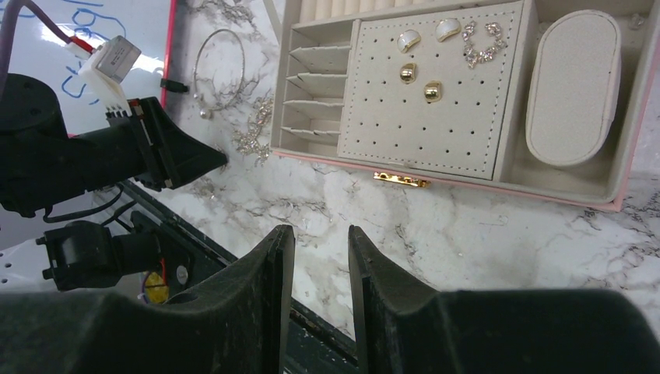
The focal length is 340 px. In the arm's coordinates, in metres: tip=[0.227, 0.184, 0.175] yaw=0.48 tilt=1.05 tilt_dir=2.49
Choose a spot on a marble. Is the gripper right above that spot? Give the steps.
Marble: at (473, 239)
Spot straight below the gripper: (444, 216)
Gap right in the image ≈ 0.023 m
Gap up in the image ≈ -0.017 m
Image right, in the arm's axes = (cos(yaw), sin(yaw)) = (cos(0.48), sin(0.48)) = (0.887, 0.462)
Image up, in the arm's axes = (-sin(yaw), cos(yaw)) = (-0.462, 0.887)
Move = gap right · image right + gap up · image up = 0.023 · (0.887, 0.462) + (-0.017) · (-0.462, 0.887) = (0.028, -0.004) m
Goal = tip + move = (0.227, 0.184) + (0.028, -0.004) = (0.255, 0.180) m
Distance to move = √(0.028² + (-0.004)²) = 0.028 m
Lined up (within 0.02 m)? 0.028 ≥ 0.02, so no
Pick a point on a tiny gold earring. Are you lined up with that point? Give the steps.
Tiny gold earring: at (406, 74)
Spot straight below the gripper: (444, 216)
Gap right in the image ≈ 0.006 m (measured in the arm's xy plane; from this camera angle, the point appears left of the landing spot)
Gap up in the image ≈ 0.093 m
Image right, in the arm's axes = (cos(yaw), sin(yaw)) = (cos(0.48), sin(0.48)) = (0.887, 0.462)
Image up, in the arm's axes = (-sin(yaw), cos(yaw)) = (-0.462, 0.887)
Move = gap right · image right + gap up · image up = 0.006 · (0.887, 0.462) + 0.093 · (-0.462, 0.887) = (-0.038, 0.085) m
Goal = tip + move = (0.227, 0.184) + (-0.038, 0.085) = (0.189, 0.269) m
Distance to move = √((-0.038)² + 0.085²) = 0.093 m
Lined up (within 0.02 m)? 0.093 ≥ 0.02, so no
